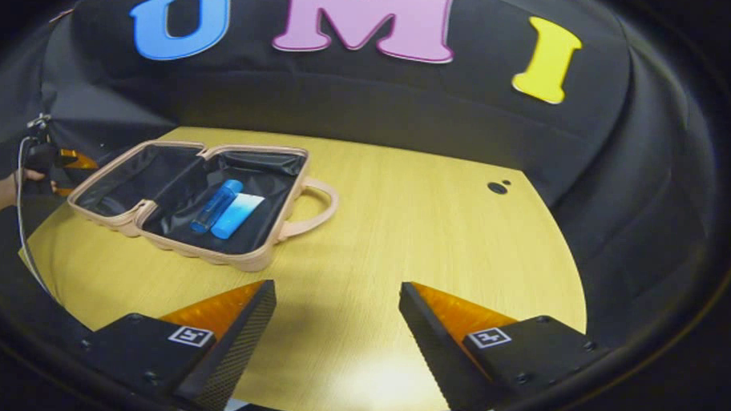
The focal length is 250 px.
1. How much farther from the camera is the spot at pixel x=225, y=176 than the spot at pixel x=163, y=296?
About 22.2 cm.
2. Depth to the spot at pixel x=299, y=46, please.
That's 39.1 cm.
3. How far is the spot at pixel x=483, y=56 to the spot at pixel x=163, y=296?
Roughly 76.9 cm.
4. What's the range from the camera to the spot at pixel x=236, y=296?
About 11.1 cm.
5. Camera-to-spot at pixel x=483, y=56 range?
36.4 cm.
